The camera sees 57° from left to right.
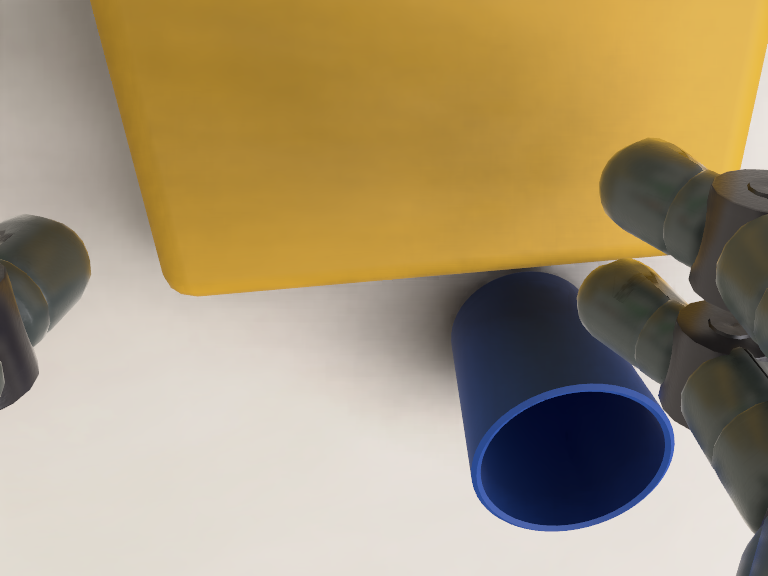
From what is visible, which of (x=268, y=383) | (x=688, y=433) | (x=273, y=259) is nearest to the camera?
(x=273, y=259)

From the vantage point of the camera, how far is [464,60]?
0.145 meters

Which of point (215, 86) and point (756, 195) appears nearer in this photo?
point (756, 195)

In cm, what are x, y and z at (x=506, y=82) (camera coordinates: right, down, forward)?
(2.5, -4.3, 14.8)

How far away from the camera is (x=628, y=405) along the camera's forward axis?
18.6 centimetres

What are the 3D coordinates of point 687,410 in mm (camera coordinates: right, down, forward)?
(46, 19, 108)

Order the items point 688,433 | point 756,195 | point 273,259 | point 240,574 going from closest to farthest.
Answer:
point 756,195
point 273,259
point 688,433
point 240,574

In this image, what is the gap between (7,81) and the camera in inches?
6.57

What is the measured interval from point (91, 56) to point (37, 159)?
31 mm

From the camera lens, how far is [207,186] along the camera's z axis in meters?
0.156

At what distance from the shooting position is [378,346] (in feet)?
0.704

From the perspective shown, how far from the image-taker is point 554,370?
161mm

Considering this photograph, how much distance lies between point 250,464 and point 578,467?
0.107 m

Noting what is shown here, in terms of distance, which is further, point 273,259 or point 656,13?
point 273,259

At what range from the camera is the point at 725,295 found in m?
0.097

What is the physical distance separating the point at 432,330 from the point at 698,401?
11.2 cm

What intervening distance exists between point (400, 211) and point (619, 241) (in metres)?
0.053

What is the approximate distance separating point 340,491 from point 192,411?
6.0 cm

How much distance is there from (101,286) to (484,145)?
11.3 cm

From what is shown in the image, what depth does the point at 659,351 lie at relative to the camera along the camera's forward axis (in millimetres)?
116

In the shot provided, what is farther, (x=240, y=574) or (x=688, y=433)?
(x=240, y=574)

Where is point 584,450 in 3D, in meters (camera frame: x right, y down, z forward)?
(0.055, 0.044, 0.195)

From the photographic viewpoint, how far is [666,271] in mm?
207
